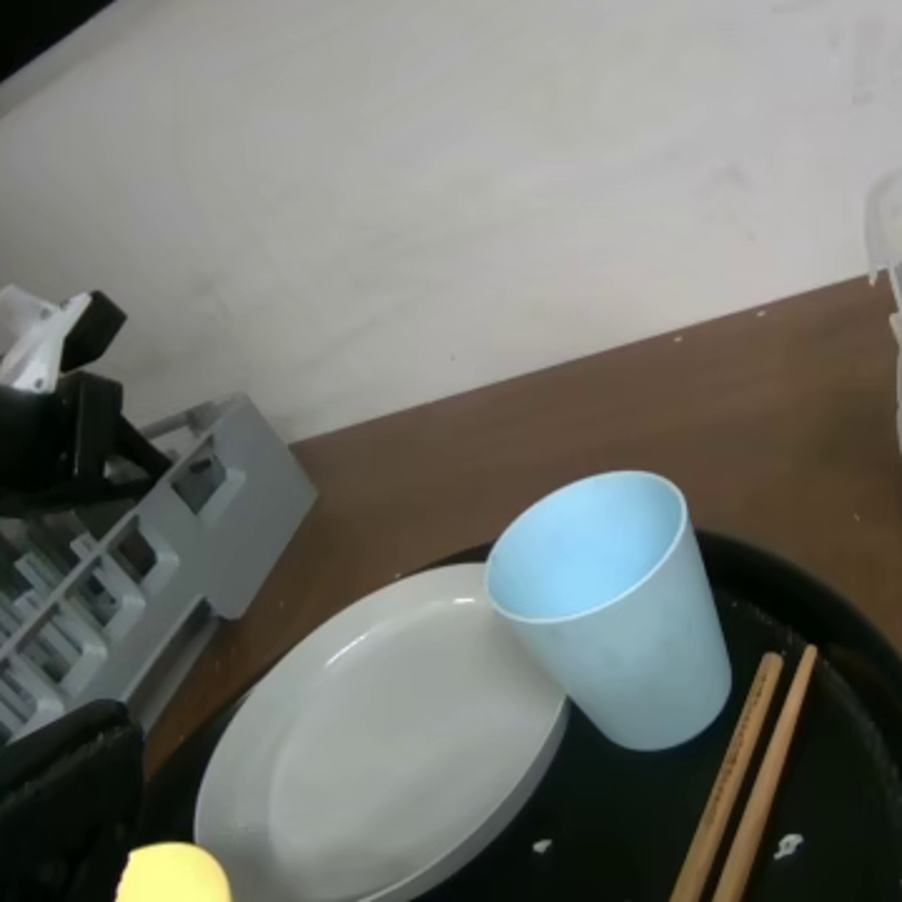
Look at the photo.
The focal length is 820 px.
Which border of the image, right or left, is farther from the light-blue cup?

left

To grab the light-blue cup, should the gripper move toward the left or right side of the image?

right

